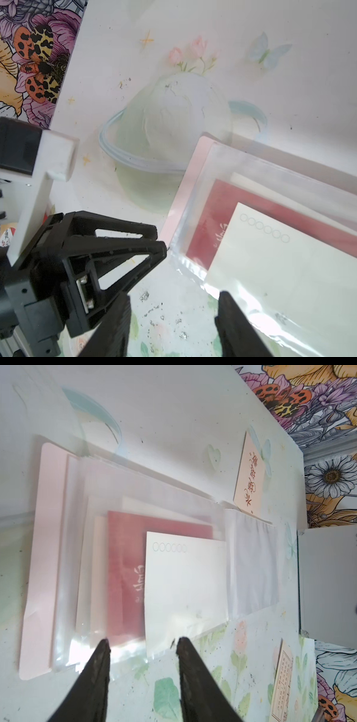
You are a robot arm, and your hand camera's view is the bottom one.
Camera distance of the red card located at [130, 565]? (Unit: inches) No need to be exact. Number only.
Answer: 6
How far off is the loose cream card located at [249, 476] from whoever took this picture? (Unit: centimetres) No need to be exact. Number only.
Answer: 38
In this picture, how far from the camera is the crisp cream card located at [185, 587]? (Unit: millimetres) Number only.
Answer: 207
